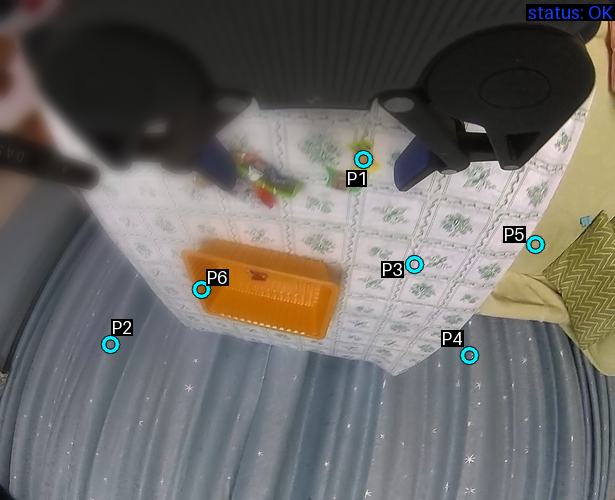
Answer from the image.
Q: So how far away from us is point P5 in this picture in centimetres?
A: 77.3
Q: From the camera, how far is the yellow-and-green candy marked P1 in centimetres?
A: 31.7
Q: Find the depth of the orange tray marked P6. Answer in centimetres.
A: 54.6
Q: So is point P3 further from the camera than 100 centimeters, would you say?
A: no
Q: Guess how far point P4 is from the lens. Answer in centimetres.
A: 87.4
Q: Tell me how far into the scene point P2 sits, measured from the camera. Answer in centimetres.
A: 87.3
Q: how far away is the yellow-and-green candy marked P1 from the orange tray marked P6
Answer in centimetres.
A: 40.7
